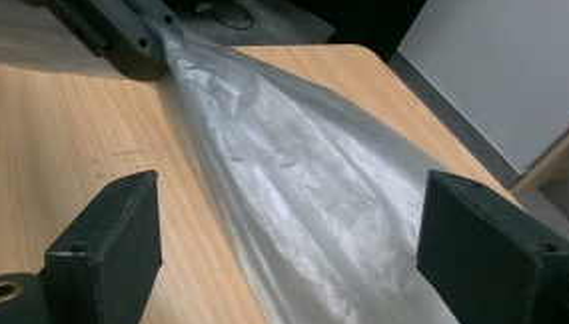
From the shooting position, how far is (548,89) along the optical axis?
140.1 cm

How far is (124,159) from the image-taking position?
34.5 cm

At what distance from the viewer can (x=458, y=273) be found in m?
0.087

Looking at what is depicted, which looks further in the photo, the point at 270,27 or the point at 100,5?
the point at 270,27

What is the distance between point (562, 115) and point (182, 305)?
1.449 metres

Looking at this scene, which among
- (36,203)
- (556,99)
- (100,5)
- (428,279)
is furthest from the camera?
(556,99)

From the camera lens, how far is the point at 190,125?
0.434ft

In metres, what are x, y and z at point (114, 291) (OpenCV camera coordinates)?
(-0.028, 0.021, 0.070)

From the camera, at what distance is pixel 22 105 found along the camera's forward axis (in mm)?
348

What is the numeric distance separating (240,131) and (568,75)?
59.17 inches

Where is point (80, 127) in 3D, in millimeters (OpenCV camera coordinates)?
(-171, -29, 353)

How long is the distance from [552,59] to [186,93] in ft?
5.005

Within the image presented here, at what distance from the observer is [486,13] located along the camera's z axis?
150.0 cm

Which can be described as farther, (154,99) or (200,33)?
(200,33)

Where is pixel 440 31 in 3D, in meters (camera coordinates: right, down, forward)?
(0.570, -0.482, 1.650)

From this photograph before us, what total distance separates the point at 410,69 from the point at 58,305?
1.843m

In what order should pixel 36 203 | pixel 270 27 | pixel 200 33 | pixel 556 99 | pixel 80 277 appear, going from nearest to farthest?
1. pixel 80 277
2. pixel 36 203
3. pixel 556 99
4. pixel 200 33
5. pixel 270 27

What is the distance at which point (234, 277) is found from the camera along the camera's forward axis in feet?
0.998

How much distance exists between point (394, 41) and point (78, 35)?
1519 millimetres

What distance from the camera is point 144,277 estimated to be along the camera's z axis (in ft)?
0.277

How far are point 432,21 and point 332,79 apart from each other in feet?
4.284

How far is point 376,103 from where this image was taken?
20.68 inches

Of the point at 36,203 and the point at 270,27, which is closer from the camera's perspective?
the point at 36,203
